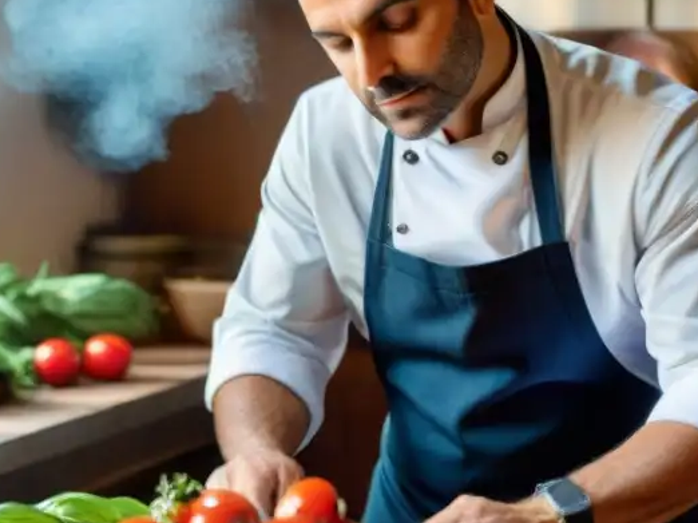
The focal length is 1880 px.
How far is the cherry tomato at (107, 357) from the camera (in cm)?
322.1
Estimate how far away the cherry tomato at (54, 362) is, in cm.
315.4
